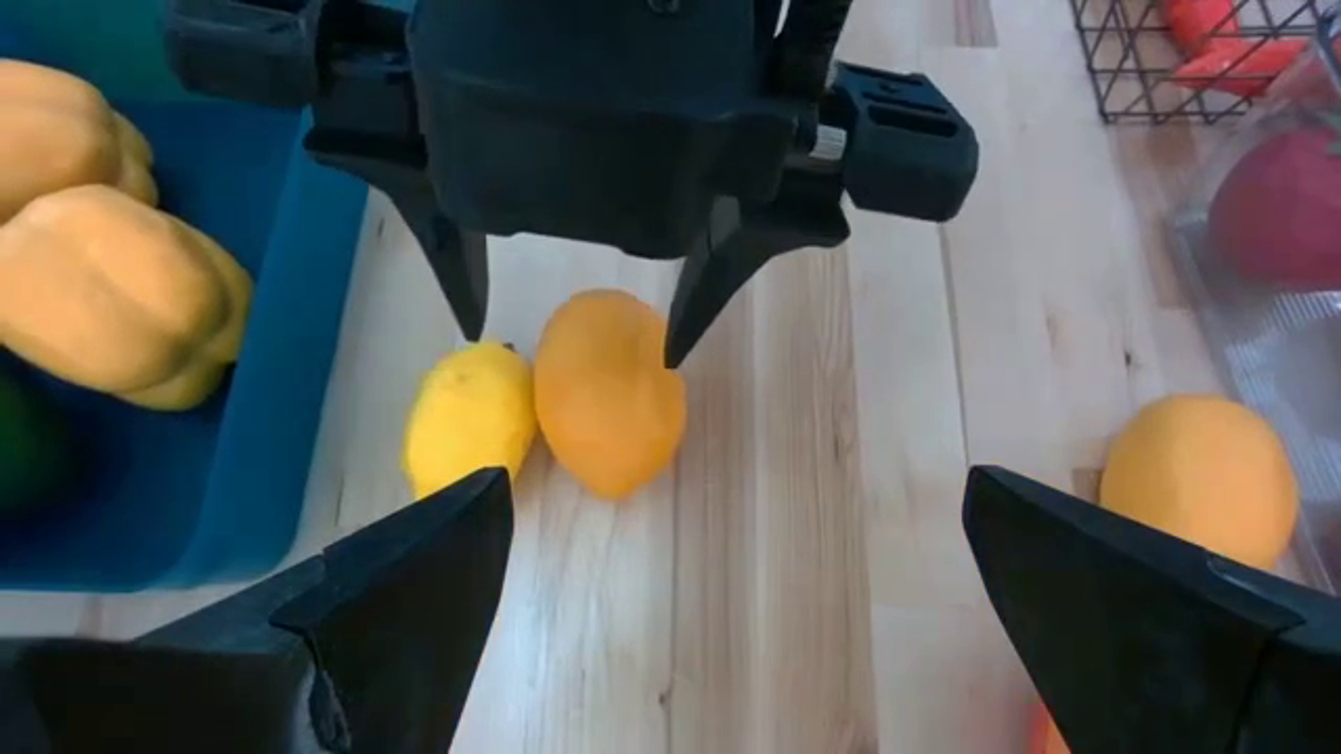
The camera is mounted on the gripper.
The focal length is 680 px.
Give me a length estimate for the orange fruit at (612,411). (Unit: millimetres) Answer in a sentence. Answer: At full length, the orange fruit at (612,411) measures close to 74 millimeters.
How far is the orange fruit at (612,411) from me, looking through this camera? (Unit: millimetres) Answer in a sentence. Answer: As far as I can tell, the orange fruit at (612,411) is 235 millimeters from the camera.
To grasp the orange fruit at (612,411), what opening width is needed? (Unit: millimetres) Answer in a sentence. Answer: The true width of the orange fruit at (612,411) is 52 millimeters.
